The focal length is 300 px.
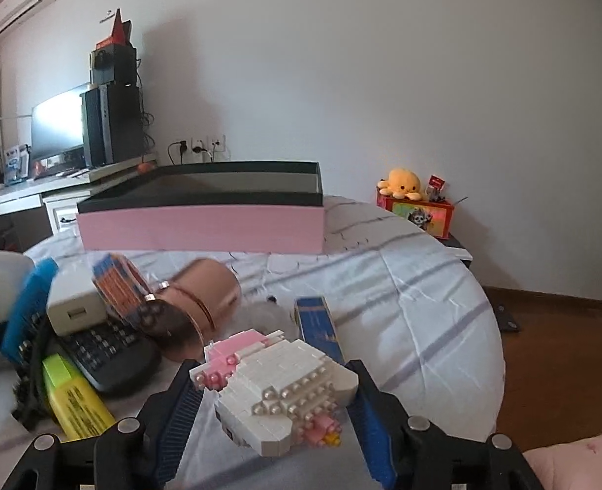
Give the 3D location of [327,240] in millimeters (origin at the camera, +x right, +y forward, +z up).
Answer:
(28, 327, 5)

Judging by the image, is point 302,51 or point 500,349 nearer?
point 500,349

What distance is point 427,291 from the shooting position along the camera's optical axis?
234mm

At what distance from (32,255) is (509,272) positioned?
6.468 ft

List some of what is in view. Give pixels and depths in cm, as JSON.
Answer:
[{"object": "pink box", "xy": [203, 235], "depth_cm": 28.0}]

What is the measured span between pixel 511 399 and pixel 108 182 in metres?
1.804

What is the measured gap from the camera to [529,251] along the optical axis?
4.609 feet

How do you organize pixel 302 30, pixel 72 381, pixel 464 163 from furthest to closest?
pixel 464 163 → pixel 302 30 → pixel 72 381

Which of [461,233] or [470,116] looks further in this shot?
[461,233]

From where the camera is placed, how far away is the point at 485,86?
113.1 centimetres

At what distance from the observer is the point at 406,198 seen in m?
1.185

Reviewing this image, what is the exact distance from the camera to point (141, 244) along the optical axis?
0.286m

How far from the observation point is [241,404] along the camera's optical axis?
0.081 meters

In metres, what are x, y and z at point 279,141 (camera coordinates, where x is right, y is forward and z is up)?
(-0.090, 1.330, 0.473)

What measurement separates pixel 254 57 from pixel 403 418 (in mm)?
1449

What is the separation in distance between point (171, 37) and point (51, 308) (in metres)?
1.542

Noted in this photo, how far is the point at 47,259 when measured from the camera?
19.4 centimetres

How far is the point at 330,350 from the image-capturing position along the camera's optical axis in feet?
0.512
